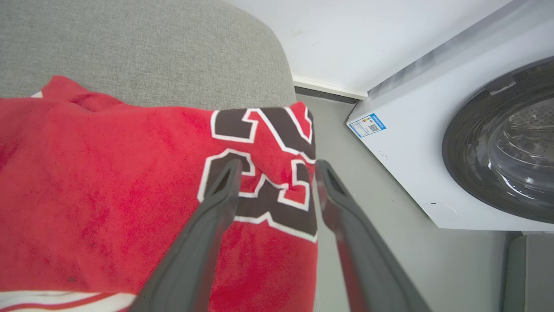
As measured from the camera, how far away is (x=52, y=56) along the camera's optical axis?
15.2 centimetres

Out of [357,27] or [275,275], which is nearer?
[275,275]

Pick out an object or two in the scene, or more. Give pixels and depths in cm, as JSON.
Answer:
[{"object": "grey floor", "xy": [398, 231], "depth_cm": 77.1}, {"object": "white washing machine", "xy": [433, 173], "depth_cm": 75.4}]

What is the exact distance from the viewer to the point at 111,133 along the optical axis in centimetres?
13.1

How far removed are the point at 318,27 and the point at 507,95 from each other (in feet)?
1.474

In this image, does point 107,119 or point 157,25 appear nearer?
point 107,119

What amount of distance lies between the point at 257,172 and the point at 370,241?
0.087 meters

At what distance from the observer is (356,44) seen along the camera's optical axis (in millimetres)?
529

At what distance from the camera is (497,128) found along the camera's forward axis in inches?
19.33

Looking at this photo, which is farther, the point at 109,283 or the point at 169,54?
the point at 169,54

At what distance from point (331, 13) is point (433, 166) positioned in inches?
24.68

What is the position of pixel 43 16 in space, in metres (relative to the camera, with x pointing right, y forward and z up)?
(-0.185, 0.157, 0.108)

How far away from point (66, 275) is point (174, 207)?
64 mm

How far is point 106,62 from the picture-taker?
0.558 ft

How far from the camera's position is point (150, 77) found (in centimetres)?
18.5

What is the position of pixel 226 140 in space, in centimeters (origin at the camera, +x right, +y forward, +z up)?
(-3.5, 14.9, 0.8)

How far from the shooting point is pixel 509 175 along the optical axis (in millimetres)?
555

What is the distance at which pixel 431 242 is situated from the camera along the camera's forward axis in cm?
81.8
